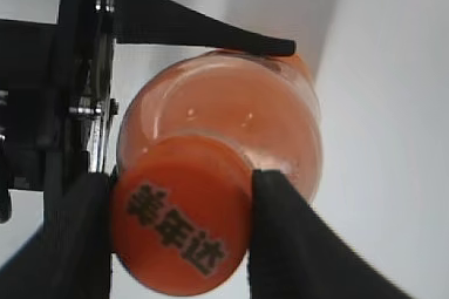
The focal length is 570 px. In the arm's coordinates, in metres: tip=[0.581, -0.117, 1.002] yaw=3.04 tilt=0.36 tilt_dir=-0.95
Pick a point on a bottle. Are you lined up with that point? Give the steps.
Bottle: pixel (226, 114)
Spot straight below the gripper: (183, 215)
Error right in the picture ≈ 0.003 m
Error up in the picture ≈ 0.015 m
Picture right, in the arm's axes = (cos(yaw), sin(yaw)) = (cos(3.04), sin(3.04)) = (-0.995, 0.101)
Picture up, in the arm's axes = (-sin(yaw), cos(yaw)) = (-0.101, -0.995)
Move = error right * picture right + error up * picture up = 0.003 * (-0.995, 0.101) + 0.015 * (-0.101, -0.995) = (-0.005, -0.015) m
Target = tip + move = (0.581, -0.117) + (-0.005, -0.015) = (0.576, -0.132) m
Distance to move = sqrt((-0.005)^2 + (-0.015)^2) = 0.016 m
Lined up (within 0.02 m)? 0.016 < 0.02, so yes
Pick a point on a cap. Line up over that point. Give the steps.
Cap: pixel (182, 202)
Spot straight below the gripper: (183, 215)
Error right in the picture ≈ 0.001 m
Error up in the picture ≈ 0.005 m
Picture right, in the arm's axes = (cos(yaw), sin(yaw)) = (cos(3.04), sin(3.04)) = (-0.995, 0.101)
Picture up, in the arm's axes = (-sin(yaw), cos(yaw)) = (-0.101, -0.995)
Move = error right * picture right + error up * picture up = 0.001 * (-0.995, 0.101) + 0.005 * (-0.101, -0.995) = (-0.002, -0.005) m
Target = tip + move = (0.581, -0.117) + (-0.002, -0.005) = (0.579, -0.122) m
Distance to move = sqrt((-0.002)^2 + (-0.005)^2) = 0.005 m
Lined up already (within 0.02 m)? 0.005 < 0.02, so yes
